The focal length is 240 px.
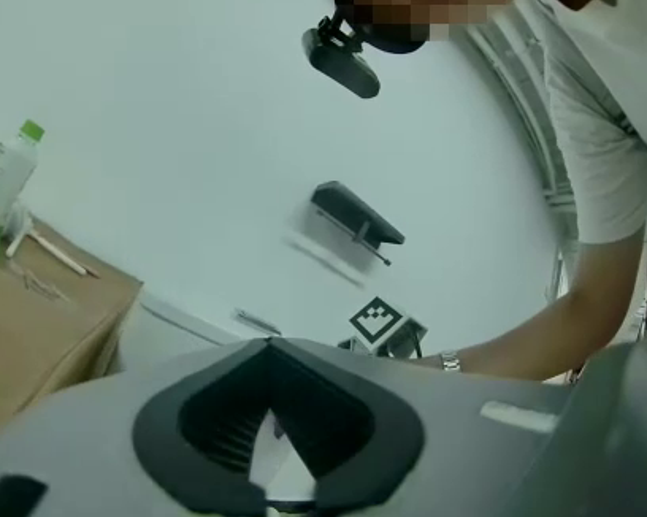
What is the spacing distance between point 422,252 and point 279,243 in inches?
22.32

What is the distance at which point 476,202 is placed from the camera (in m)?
1.11

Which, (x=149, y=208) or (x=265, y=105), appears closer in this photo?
(x=149, y=208)

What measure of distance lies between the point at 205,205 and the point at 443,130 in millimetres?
1024

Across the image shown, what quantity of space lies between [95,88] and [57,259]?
438 mm

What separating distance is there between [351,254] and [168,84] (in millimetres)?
695

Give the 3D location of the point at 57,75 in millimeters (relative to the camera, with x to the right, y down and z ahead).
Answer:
(-635, -446, 246)

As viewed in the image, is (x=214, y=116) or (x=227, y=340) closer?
(x=227, y=340)

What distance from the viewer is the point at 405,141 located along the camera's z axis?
82.4cm

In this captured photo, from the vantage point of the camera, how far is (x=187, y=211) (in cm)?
48.6

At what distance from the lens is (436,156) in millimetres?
927

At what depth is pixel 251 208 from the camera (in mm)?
565

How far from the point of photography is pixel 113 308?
277mm

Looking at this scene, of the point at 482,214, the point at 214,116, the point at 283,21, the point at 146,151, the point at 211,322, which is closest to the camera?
the point at 211,322

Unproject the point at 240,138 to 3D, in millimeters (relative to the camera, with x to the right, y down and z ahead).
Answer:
(-201, -302, 527)

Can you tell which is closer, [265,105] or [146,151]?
[146,151]

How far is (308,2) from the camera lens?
58.1 cm

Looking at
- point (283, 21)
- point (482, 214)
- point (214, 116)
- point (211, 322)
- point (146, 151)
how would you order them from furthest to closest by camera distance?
1. point (482, 214)
2. point (283, 21)
3. point (214, 116)
4. point (146, 151)
5. point (211, 322)

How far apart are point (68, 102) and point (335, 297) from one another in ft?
2.96

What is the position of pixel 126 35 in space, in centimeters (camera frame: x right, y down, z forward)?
(-48.8, -58.7, 31.9)

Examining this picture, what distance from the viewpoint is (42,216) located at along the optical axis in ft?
0.98

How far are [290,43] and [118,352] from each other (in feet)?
2.93

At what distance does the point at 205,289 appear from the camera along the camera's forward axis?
0.53m
